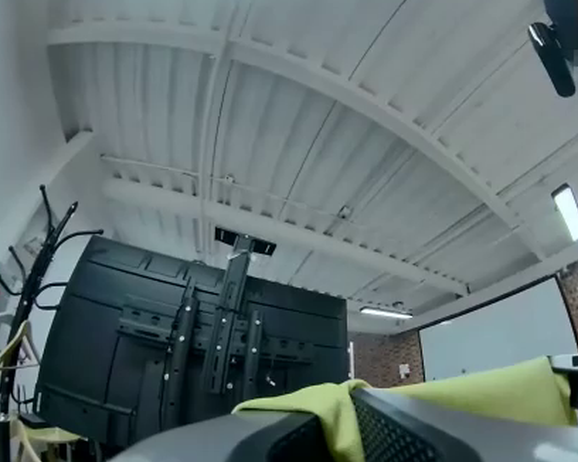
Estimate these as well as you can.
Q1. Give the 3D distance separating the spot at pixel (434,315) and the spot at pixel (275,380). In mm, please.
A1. I get 4008 mm.

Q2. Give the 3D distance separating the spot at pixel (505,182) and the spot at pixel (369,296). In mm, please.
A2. I get 2865 mm.

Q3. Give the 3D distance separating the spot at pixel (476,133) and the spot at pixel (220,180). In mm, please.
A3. I get 2263 mm.

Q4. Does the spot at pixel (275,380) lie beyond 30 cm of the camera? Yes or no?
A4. yes

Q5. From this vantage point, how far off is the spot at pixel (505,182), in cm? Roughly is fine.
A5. I'd estimate 147 cm.

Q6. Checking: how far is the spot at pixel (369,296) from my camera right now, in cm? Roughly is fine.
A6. Depth: 362 cm.

